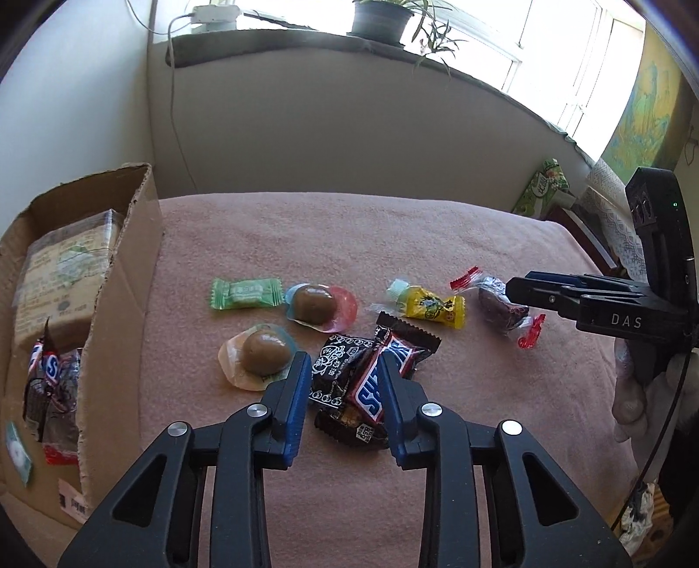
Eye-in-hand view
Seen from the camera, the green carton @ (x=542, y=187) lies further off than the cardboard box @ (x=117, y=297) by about 624 millimeters.
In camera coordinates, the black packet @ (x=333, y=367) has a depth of 139 millimeters.
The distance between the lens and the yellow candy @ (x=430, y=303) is 188 millimeters.
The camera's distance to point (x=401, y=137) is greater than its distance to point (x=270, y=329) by 437 millimeters.
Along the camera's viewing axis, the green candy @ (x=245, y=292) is 165 millimeters out.
